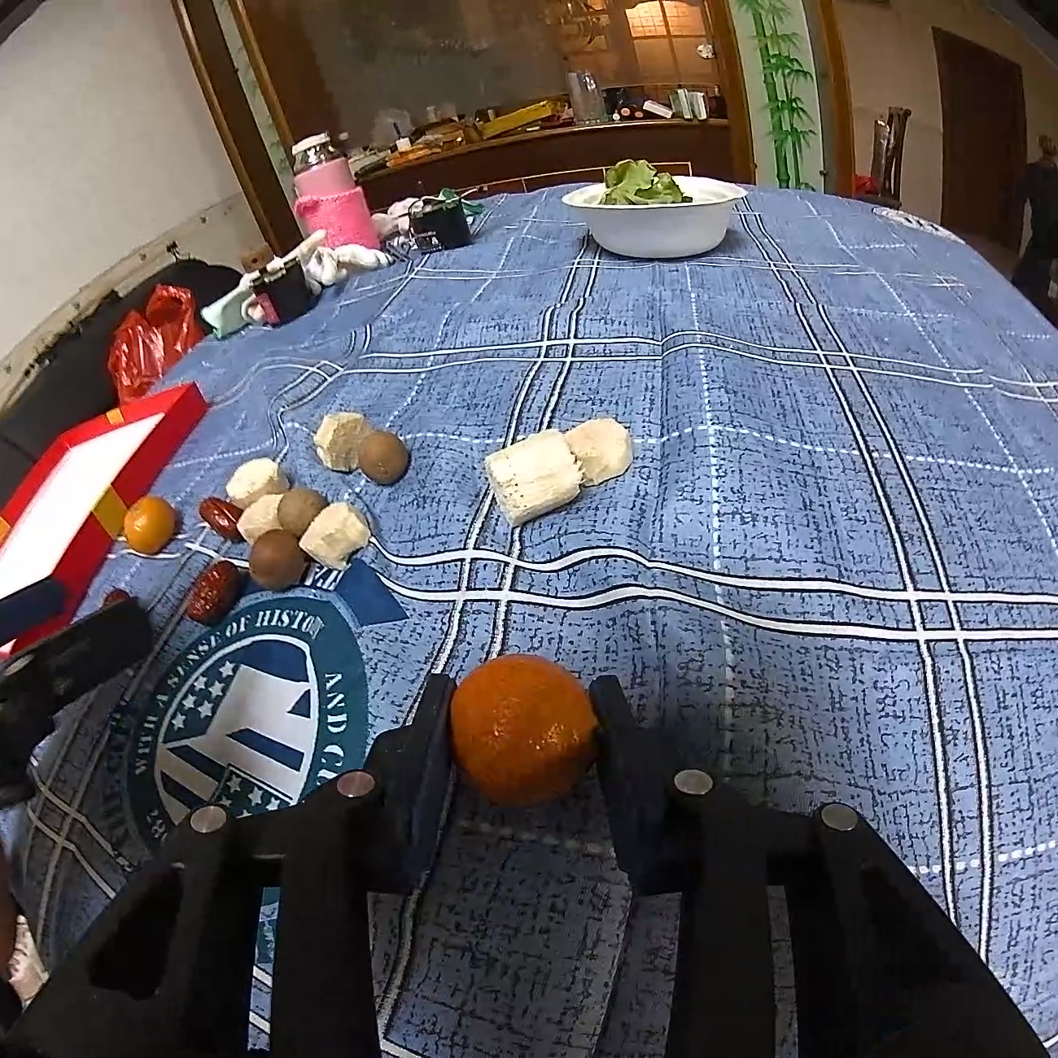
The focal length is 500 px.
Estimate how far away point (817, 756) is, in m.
0.103
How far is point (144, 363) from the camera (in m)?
0.764
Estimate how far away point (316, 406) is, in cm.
27.5
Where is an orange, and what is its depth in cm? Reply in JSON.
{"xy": [522, 718], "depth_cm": 9.7}
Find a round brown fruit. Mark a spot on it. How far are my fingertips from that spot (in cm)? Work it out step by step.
Where the fingertips would meet: at (524, 698), depth: about 12.9 cm
Round brown fruit: at (382, 456), depth: about 20.3 cm
Forward = object depth - fingertip depth = 20.3 - 12.9 = 7.4 cm
Right of the fingertips: about -5.9 cm
Down from the fingertips: about -8.0 cm
Straight-line distance = sqrt(forward^2 + right^2 + down^2) = sqrt(7.4^2 + (-5.9)^2 + (-8.0)^2) = 12.4 cm
